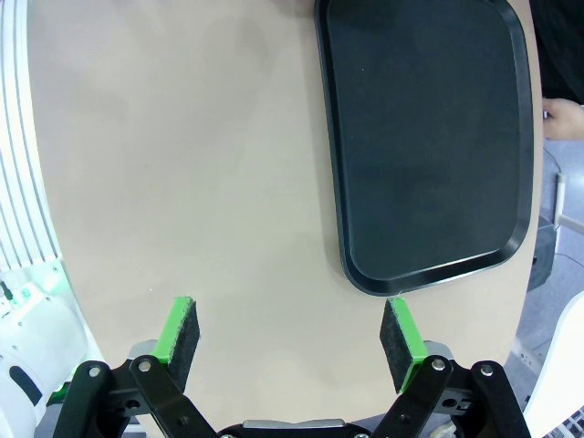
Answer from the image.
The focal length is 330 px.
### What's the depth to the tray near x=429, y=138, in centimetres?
31.4 cm

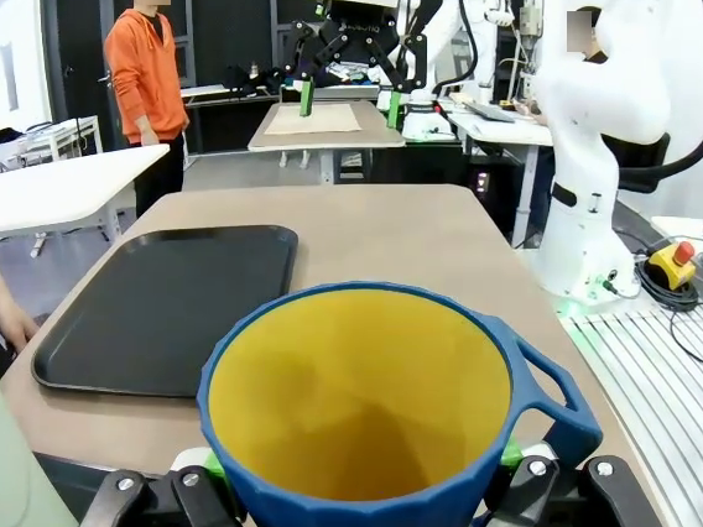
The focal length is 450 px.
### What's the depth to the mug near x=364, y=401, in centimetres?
14.7 cm

